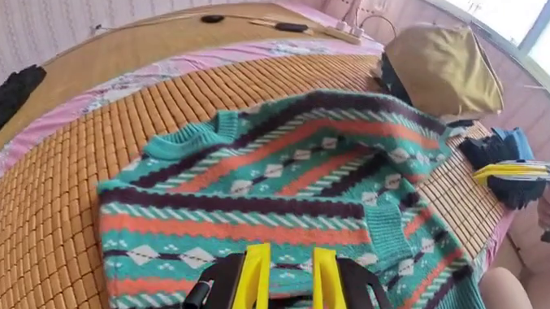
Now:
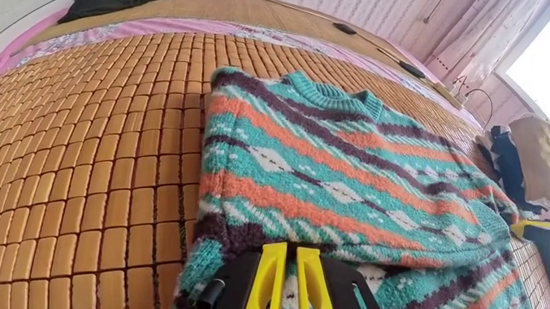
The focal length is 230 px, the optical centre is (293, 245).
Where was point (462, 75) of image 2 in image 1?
[363, 2]
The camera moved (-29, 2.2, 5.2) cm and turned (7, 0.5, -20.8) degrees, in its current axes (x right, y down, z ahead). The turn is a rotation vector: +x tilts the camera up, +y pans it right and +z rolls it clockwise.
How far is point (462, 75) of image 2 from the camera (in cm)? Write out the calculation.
Match in image 1: (363, 2)
Lens distortion: too large to triangulate
Depth ≈ 129.5 cm
